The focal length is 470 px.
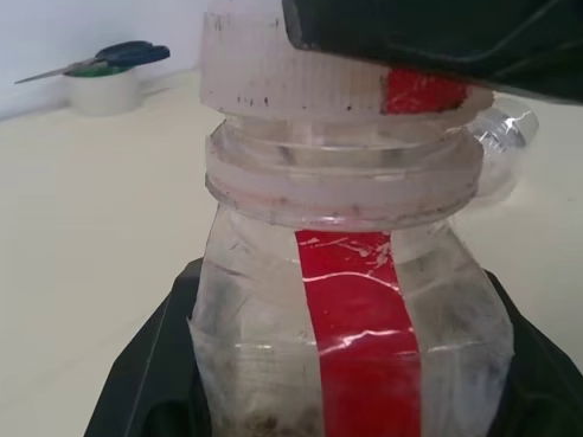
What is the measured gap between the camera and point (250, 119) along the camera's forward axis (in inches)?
2.42

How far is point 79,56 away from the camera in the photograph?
56.8 centimetres

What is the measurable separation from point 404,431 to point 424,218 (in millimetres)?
28

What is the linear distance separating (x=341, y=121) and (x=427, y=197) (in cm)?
1.5

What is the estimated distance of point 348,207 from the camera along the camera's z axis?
0.060 m

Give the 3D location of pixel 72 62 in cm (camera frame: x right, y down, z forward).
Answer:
(-26.6, -19.1, 56.5)

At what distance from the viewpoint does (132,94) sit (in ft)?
1.799

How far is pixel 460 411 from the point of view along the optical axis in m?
0.060

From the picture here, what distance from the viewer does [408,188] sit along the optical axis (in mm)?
61

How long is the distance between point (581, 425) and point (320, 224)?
41mm

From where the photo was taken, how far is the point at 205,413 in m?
0.061

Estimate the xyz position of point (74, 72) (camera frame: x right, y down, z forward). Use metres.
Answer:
(-0.248, -0.167, 0.530)

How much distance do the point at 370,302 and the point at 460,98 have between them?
0.029 metres

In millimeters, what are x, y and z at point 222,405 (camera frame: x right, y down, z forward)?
(-9, 25, 61)

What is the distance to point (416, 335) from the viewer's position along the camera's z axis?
0.058m

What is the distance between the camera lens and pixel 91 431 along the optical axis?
5.6cm
